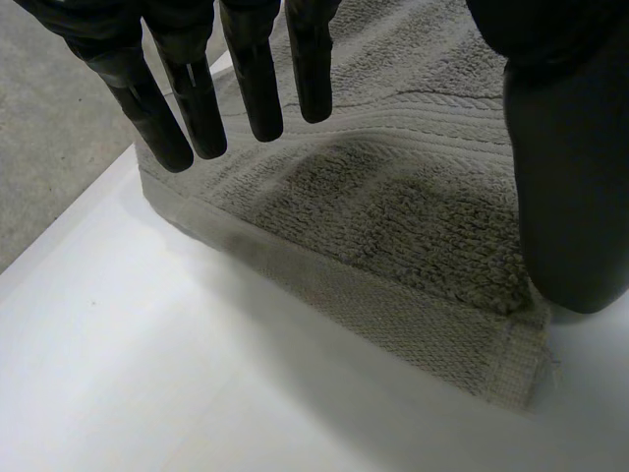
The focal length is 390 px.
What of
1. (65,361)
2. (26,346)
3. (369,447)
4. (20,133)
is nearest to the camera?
(369,447)

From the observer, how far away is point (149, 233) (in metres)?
0.280

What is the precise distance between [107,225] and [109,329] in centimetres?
18.1

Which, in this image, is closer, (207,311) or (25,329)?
(207,311)

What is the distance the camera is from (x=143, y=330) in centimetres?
19.0

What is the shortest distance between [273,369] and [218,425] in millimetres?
25

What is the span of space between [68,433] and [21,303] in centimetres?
25.0

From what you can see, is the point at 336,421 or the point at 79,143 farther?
the point at 79,143

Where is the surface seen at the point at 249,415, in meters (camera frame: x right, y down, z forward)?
(-0.021, 0.055, 0.119)

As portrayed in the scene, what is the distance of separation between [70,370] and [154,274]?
6.6cm

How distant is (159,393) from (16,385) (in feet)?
0.497

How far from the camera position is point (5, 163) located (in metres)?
0.508

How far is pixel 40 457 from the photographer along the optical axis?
6.56 inches

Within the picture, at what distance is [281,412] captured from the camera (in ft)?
0.373

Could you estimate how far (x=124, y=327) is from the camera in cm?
20.4

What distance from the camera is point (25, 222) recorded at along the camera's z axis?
1.747ft

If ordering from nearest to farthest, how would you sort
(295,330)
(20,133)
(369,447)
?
(369,447) < (295,330) < (20,133)

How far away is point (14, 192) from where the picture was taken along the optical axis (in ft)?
1.705

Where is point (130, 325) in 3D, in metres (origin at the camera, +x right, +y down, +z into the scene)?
(-0.098, 0.046, 0.203)

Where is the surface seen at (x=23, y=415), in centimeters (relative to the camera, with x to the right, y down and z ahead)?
(-15.6, 9.4, 20.4)

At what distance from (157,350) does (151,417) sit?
0.111 feet

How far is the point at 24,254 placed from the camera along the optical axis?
518 mm
